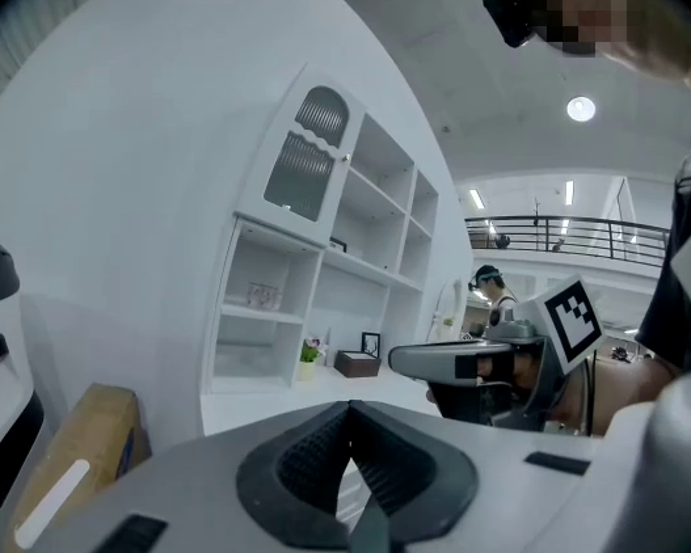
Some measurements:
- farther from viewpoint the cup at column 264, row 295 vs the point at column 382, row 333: point at column 382, row 333
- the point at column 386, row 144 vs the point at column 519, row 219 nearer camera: point at column 386, row 144
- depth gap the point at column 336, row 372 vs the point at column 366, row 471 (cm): 80
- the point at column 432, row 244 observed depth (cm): 112
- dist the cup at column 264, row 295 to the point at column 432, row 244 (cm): 97
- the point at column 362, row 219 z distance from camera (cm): 107
